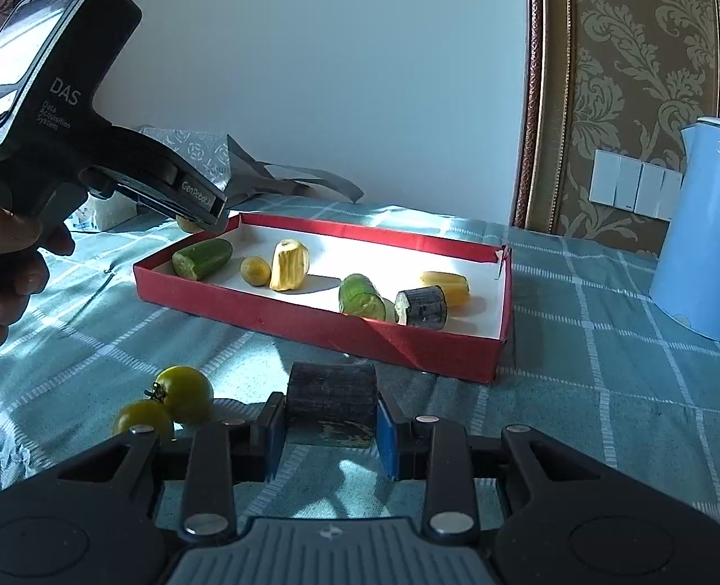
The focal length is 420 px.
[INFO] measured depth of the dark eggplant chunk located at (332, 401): 5.0 in
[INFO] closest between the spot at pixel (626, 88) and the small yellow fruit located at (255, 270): the small yellow fruit located at (255, 270)
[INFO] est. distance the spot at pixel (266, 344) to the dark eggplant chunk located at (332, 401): 7.3 in
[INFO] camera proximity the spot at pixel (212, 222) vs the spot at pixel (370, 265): the spot at pixel (212, 222)
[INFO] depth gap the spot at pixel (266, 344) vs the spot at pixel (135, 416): 4.7 in
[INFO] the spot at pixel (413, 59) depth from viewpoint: 27.3 in
